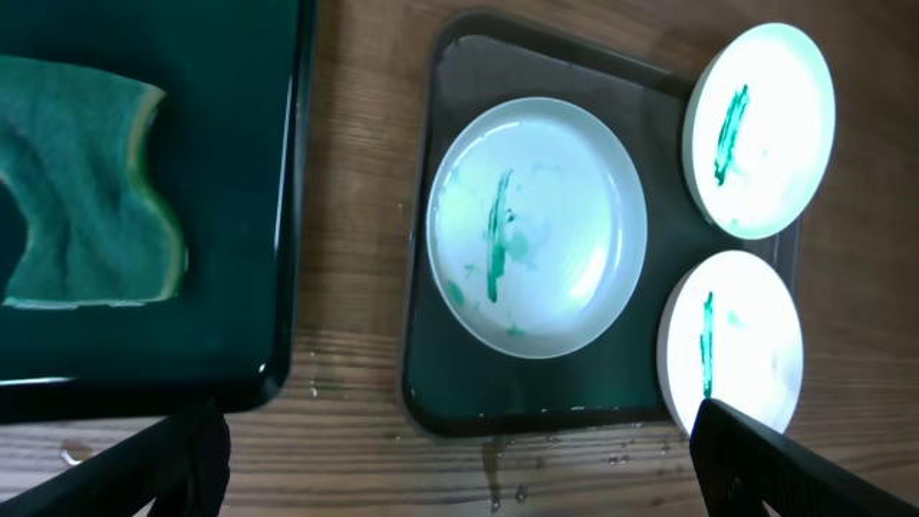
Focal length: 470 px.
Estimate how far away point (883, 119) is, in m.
0.539
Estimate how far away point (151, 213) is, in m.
0.232
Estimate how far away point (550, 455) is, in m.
0.368
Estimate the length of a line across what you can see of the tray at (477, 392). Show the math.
Real span ≈ 29.9 cm
Edges: (586, 426), (622, 56)
Apparent span = √((622 - 586)² + (426 - 56)²) = 372 px
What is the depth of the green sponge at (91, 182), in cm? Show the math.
Real span ≈ 10.9 cm
Edges: (89, 70), (95, 304)
Apparent span = √((95 - 89)² + (304 - 70)²) = 234 px
Distance = focal length × real span / apparent span = 470 × 10.9 / 234 = 21.9 cm
